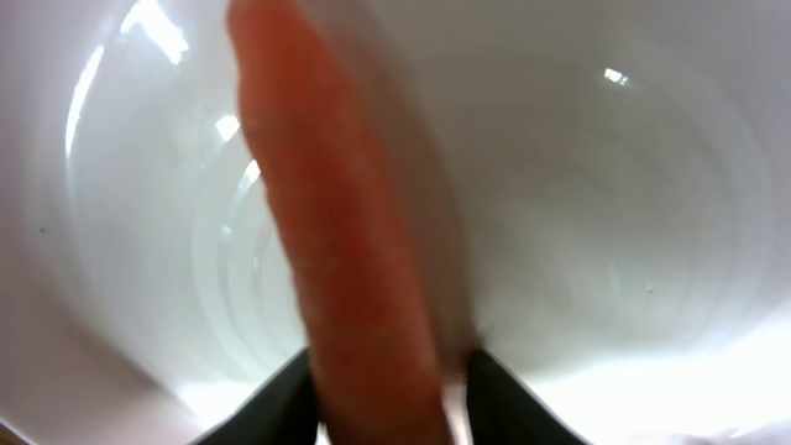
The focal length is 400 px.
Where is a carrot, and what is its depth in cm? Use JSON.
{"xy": [314, 144], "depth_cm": 6.6}
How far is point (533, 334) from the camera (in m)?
0.089
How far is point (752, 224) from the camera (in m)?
0.070
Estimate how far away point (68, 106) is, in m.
0.064
